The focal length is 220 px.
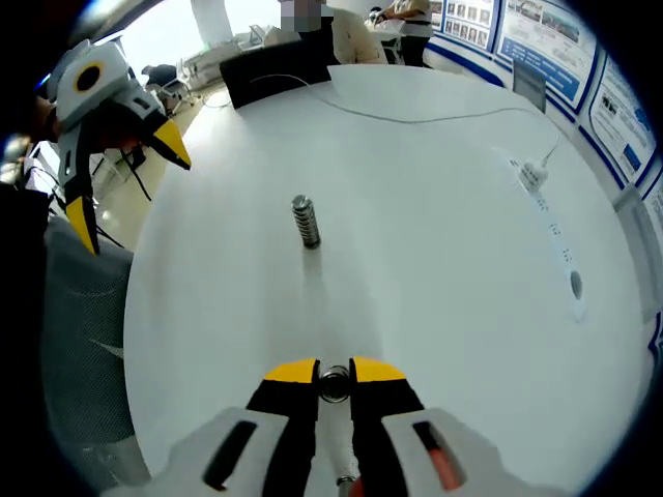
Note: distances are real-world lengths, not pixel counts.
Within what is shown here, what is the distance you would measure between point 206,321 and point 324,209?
15.8 cm

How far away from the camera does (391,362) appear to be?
0.493ft

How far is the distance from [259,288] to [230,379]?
0.09 m

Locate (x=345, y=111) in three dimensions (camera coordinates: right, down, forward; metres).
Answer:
(0.016, -0.239, 0.302)

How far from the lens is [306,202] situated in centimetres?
14.6

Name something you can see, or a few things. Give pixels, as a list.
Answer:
- small spring (334, 384)

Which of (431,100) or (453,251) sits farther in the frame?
(431,100)

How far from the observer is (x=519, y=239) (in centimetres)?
18.6

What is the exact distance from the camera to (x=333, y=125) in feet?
0.92

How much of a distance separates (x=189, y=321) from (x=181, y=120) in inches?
134.43

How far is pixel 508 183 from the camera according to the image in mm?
223

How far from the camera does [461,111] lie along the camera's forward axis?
12.17 inches

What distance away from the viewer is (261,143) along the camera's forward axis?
10.81 inches

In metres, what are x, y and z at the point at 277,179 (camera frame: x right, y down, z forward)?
(-0.068, -0.089, 0.237)

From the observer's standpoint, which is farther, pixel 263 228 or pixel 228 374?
pixel 263 228

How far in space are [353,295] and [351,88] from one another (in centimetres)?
41.4

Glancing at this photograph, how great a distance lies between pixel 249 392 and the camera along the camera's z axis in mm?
143

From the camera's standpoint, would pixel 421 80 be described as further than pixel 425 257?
Yes
